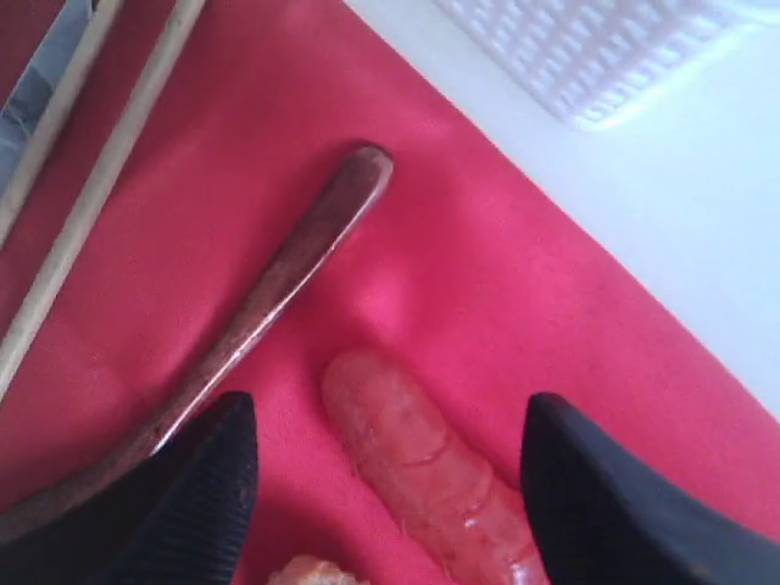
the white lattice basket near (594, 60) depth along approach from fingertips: 0.058 m.
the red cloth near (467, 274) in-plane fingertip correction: Right by 0.022 m and up by 0.011 m.
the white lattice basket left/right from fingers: Right by 0.051 m.
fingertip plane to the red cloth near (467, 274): 0.062 m.
